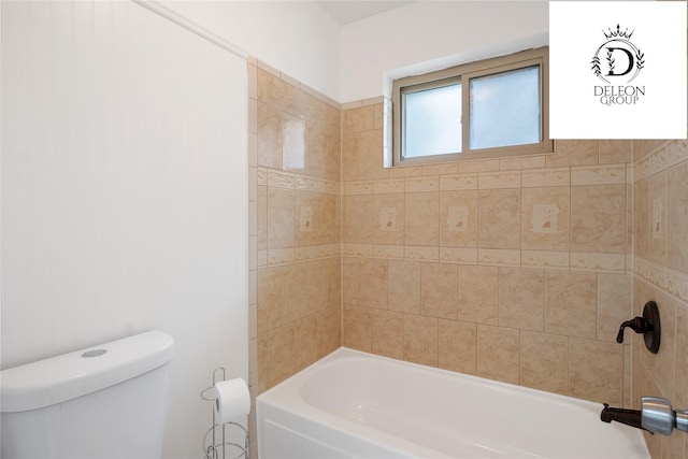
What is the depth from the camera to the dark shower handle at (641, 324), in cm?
113.7
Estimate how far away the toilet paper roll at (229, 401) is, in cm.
117.3
